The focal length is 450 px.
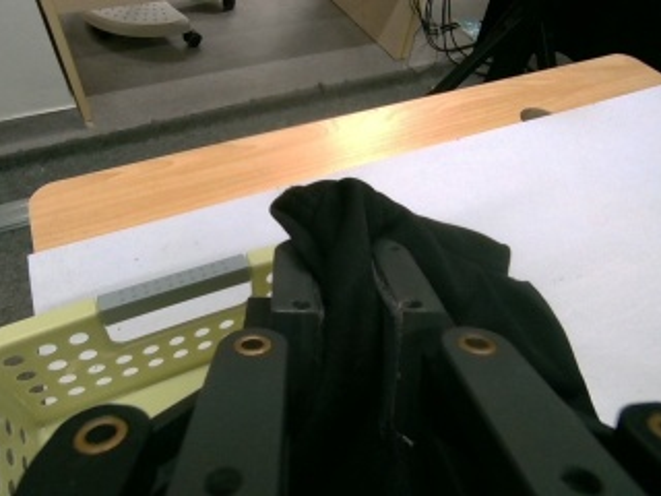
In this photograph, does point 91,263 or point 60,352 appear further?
point 91,263

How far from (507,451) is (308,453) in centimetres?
4.0

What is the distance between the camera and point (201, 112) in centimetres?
138.1

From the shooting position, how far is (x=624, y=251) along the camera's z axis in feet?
1.32

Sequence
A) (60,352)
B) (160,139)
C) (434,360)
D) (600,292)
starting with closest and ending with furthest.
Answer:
(434,360)
(60,352)
(600,292)
(160,139)

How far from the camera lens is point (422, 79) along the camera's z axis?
1662mm

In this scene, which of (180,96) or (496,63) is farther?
(496,63)

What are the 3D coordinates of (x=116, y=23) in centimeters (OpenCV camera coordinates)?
(-73.9, -77.6, 147.8)

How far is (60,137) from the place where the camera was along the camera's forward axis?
1229mm

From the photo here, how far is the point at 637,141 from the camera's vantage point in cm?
50.7

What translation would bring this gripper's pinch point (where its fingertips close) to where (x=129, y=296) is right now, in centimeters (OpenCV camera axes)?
(-10.0, 1.7, 10.2)

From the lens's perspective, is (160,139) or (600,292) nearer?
(600,292)

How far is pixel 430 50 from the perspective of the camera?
179.3cm

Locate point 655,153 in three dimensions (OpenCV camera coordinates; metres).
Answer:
(0.337, -0.098, 0.497)

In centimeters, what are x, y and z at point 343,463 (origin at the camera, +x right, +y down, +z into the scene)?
(0.2, 4.0, 8.4)

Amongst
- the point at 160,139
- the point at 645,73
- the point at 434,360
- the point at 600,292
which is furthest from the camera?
the point at 160,139

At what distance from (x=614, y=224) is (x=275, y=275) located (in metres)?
0.42

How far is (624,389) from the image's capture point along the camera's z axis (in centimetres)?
32.1

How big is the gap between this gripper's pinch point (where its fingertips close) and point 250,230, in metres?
0.25

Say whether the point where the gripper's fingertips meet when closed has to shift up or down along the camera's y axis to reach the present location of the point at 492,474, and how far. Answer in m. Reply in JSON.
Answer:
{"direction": "down", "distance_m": 0.020}

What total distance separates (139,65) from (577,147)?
1.46m

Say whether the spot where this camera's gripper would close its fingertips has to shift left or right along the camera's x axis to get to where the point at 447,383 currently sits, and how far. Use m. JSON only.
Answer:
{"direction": "right", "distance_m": 0.018}

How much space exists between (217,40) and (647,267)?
5.383 feet

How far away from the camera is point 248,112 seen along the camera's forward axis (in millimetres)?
1417

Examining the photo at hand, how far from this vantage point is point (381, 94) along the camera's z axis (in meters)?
1.58

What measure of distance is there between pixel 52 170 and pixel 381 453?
1338 mm

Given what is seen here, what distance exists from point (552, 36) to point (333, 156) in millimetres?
1308
